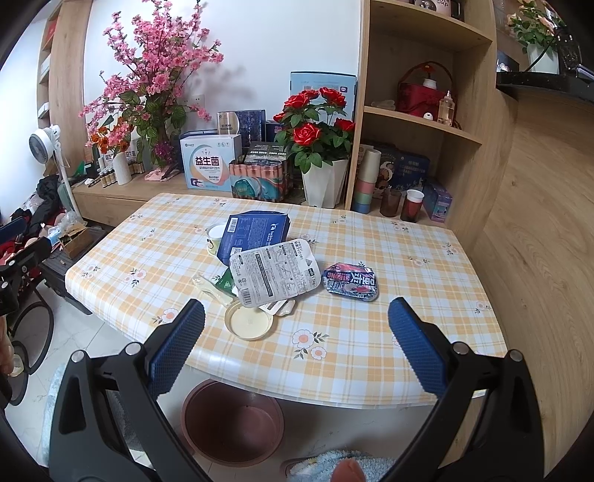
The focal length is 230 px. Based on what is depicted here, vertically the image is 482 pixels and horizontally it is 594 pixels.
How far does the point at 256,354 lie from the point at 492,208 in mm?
860

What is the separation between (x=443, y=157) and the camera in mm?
808

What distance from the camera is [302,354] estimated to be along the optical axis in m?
0.355

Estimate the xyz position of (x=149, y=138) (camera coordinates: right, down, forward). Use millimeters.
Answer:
(-827, -553, 989)

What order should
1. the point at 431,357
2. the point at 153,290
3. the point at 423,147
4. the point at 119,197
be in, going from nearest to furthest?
the point at 431,357 < the point at 153,290 < the point at 423,147 < the point at 119,197

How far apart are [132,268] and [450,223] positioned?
1063 mm

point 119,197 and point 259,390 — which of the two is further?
point 119,197

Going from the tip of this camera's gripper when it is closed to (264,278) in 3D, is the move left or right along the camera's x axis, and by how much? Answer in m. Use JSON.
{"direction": "left", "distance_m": 0.063}

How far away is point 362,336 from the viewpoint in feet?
1.265

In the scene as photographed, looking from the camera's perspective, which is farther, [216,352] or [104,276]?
[104,276]

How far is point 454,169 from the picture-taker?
2.343 ft

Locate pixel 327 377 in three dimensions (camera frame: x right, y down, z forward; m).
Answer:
(0.049, 0.227, 0.319)

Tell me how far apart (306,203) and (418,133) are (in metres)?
0.599

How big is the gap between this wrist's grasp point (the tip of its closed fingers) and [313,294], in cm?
34.8

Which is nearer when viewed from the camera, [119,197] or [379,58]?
[379,58]

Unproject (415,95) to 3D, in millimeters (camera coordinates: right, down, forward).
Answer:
(436, -529, 645)

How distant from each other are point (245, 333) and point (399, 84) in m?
0.980

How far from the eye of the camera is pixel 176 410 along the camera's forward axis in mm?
568

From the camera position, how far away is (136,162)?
1145 mm

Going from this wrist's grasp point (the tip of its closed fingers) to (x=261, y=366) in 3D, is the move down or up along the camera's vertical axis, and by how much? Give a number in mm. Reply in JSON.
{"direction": "down", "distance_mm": 177}

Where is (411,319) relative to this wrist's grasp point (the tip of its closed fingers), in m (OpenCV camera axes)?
(0.049, 0.000, -0.042)

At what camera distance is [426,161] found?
845 mm

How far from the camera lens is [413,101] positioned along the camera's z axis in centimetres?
66.2

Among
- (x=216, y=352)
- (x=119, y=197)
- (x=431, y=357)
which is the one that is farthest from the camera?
(x=119, y=197)

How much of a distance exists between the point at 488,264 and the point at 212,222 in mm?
943

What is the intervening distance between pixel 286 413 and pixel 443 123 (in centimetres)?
112.6

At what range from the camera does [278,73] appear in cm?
84.9
